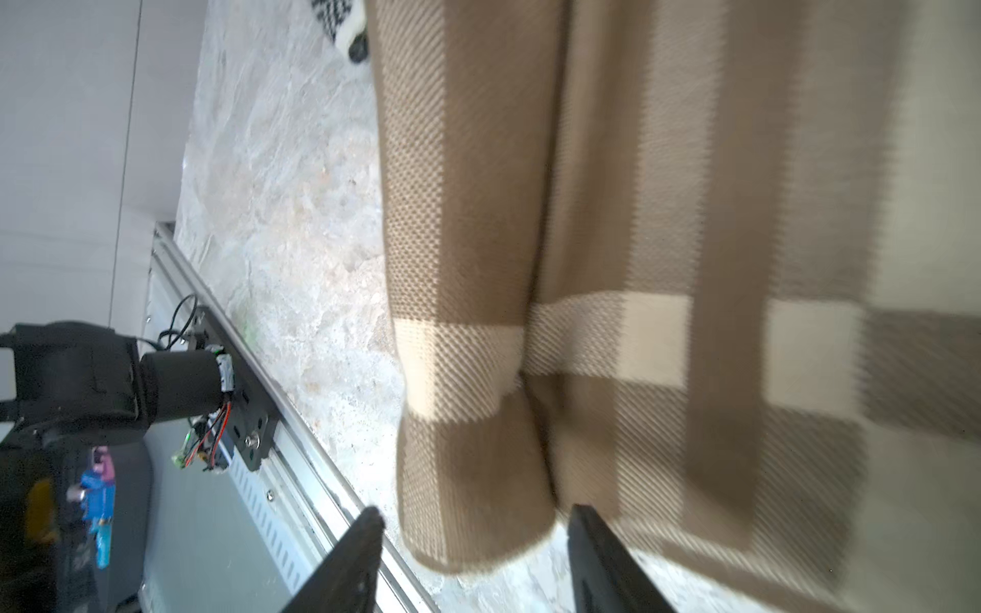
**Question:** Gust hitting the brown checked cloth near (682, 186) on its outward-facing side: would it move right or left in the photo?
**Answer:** left

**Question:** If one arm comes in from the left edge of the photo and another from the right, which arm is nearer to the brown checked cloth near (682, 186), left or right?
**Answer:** right

